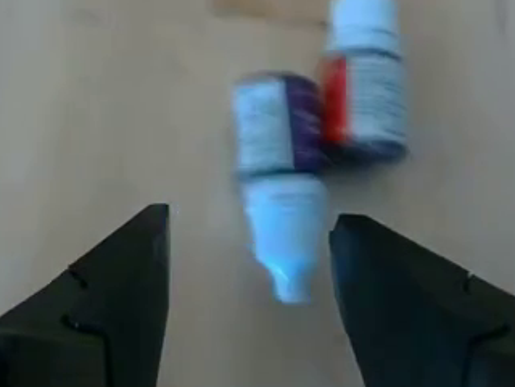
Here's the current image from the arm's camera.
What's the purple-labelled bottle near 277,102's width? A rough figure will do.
0.02 m

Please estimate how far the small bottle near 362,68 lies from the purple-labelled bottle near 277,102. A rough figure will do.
0.02 m

